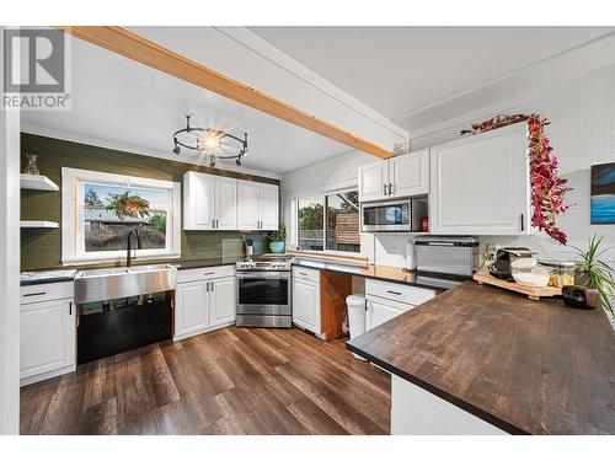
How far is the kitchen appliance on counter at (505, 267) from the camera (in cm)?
164.6
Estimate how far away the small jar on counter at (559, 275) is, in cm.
143.6
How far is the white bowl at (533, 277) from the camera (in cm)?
144.7
